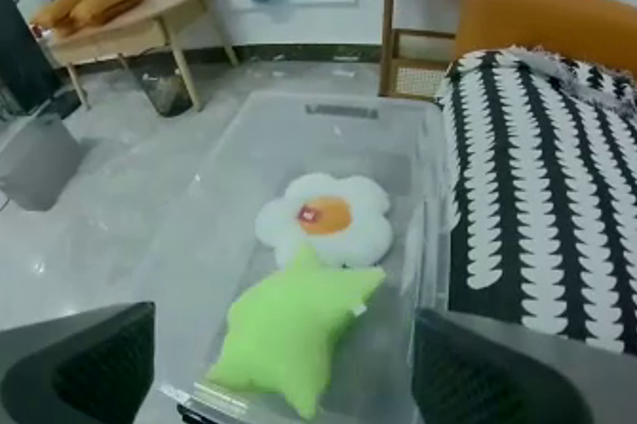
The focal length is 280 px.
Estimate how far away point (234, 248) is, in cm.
68.2
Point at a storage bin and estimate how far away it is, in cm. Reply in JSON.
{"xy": [229, 208], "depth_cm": 64.7}
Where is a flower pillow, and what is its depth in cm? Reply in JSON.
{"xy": [326, 219], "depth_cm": 71.4}
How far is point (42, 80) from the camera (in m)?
1.726
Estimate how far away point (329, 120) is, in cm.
70.8
